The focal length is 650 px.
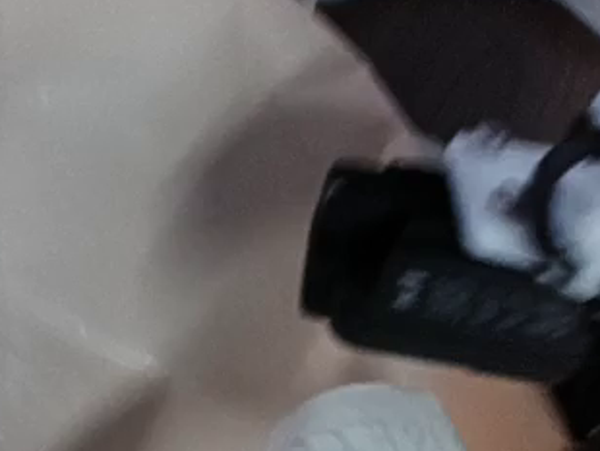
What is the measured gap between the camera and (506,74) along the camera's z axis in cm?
27.4

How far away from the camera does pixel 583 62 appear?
29.3cm

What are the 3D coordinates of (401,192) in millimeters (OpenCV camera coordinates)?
(16, -5, 100)

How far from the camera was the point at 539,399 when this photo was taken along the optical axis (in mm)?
164

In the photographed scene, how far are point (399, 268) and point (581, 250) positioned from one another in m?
0.027

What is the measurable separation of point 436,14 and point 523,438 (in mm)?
190

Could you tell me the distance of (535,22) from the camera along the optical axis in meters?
0.294

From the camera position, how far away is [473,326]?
100 millimetres

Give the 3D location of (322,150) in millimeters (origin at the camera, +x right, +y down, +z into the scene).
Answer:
(7, -22, 191)

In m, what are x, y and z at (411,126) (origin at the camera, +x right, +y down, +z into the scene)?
(0.043, -0.038, 0.248)

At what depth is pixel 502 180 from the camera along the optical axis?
0.098 meters

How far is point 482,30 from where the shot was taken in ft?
0.921

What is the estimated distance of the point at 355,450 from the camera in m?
0.097

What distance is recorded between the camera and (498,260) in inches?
3.74

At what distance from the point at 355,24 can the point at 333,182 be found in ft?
0.583
